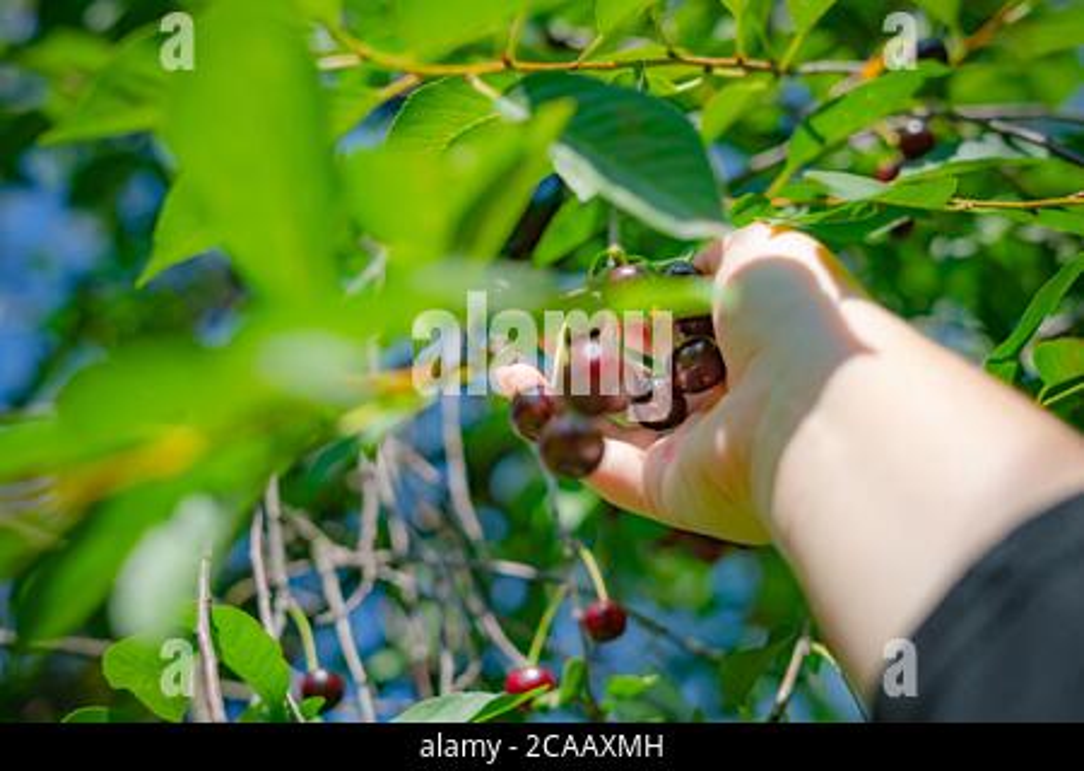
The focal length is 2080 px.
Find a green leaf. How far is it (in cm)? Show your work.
Pixel: (451, 189)
Endpoints: (357, 222), (567, 119)
Size in pixels = sqrt((567 - 357)**2 + (222 - 119)**2) = 234 px
True size ~ 5.1 cm
Distance from the camera = focal length * true size / size in pixels = 2080 * 5.1 / 234 = 45.3 cm
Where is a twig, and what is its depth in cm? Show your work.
Pixel: (208, 649)
Endpoints: (201, 560), (215, 721)
Size in pixels = sqrt((215 - 201)**2 + (721 - 560)**2) = 162 px
True size ~ 5.3 cm
Distance from the camera = focal length * true size / size in pixels = 2080 * 5.3 / 162 = 68.0 cm
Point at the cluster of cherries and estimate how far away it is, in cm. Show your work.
Pixel: (632, 391)
Endpoints: (538, 444), (709, 319)
Size in pixels = sqrt((709 - 538)**2 + (444 - 319)**2) = 212 px
True size ~ 6.6 cm
Distance from the camera = focal length * true size / size in pixels = 2080 * 6.6 / 212 = 64.8 cm
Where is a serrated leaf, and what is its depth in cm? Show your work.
Pixel: (632, 155)
Endpoints: (533, 75), (719, 225)
Size in pixels = sqrt((719 - 533)**2 + (225 - 75)**2) = 239 px
True size ~ 6.1 cm
Distance from the camera = focal length * true size / size in pixels = 2080 * 6.1 / 239 = 53.1 cm
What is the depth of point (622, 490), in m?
0.732
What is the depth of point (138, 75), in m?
0.636
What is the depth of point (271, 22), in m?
0.438
